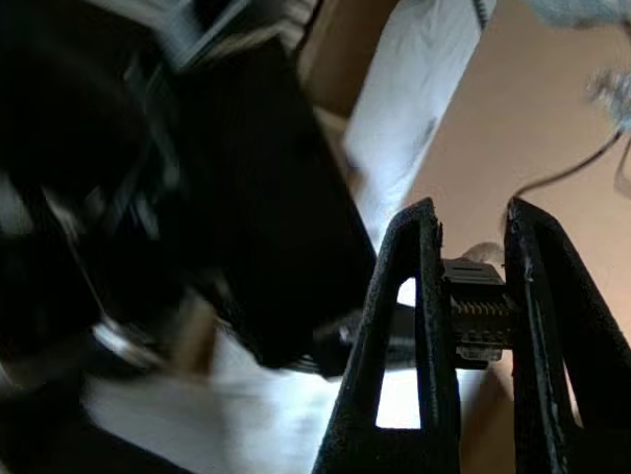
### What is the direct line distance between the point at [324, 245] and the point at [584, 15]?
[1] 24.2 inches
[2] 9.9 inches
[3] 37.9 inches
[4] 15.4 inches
1

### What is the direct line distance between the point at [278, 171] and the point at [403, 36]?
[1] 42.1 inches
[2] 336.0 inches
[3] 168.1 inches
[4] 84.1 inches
4

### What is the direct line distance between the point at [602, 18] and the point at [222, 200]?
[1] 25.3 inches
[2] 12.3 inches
1

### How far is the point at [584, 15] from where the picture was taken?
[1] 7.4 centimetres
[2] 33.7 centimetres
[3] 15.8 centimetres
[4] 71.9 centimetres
4

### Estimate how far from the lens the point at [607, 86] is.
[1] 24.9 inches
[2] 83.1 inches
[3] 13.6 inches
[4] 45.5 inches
1

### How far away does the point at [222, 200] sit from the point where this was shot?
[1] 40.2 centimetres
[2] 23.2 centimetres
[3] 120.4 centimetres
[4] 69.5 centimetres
2

